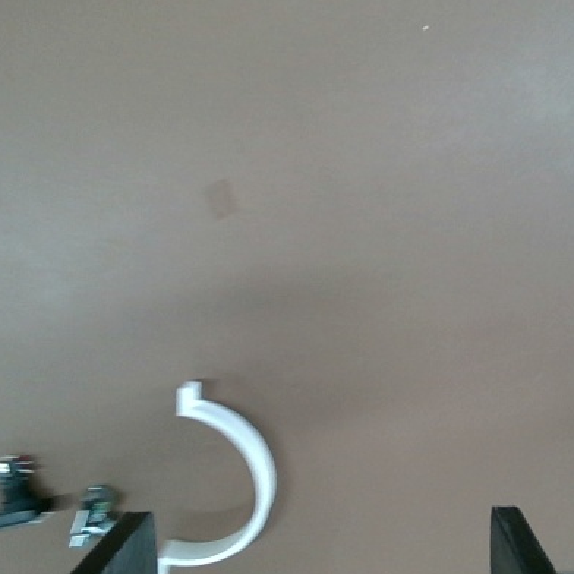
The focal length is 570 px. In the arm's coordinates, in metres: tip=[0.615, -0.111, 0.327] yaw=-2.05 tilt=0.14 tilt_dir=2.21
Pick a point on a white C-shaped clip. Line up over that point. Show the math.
White C-shaped clip: at (265, 485)
Going straight down, the gripper lands at: (373, 297)
Gap right in the picture ~ -0.101 m
Gap up in the picture ~ -0.173 m
Picture right, in the arm's axes = (cos(yaw), sin(yaw)) = (cos(-2.05), sin(-2.05)) = (-0.461, -0.887)
Picture up, in the arm's axes = (-sin(yaw), cos(yaw)) = (0.887, -0.461)
Move = gap right * picture right + gap up * picture up = -0.101 * (-0.461, -0.887) + (-0.173) * (0.887, -0.461) = (-0.107, 0.169) m
Target = tip + move = (0.615, -0.111) + (-0.107, 0.169) = (0.508, 0.058) m
Distance to move = sqrt((-0.107)**2 + 0.169**2) = 0.200 m
Lined up to begin with (within 0.02 m)? 0.200 >= 0.02, so no
